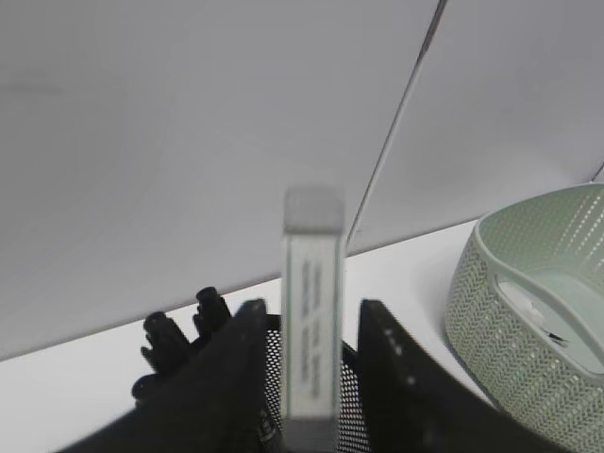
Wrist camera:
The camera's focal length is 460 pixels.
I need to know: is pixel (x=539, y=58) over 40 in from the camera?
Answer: no
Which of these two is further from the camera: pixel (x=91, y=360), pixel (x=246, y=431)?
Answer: pixel (x=91, y=360)
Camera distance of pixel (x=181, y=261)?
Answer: roughly 11.0 in
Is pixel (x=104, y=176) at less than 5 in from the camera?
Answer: no
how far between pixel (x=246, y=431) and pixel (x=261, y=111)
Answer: roughly 7.1 in
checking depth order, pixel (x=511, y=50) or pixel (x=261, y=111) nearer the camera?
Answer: pixel (x=261, y=111)
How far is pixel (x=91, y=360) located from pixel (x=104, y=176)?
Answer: roughly 4.5 in
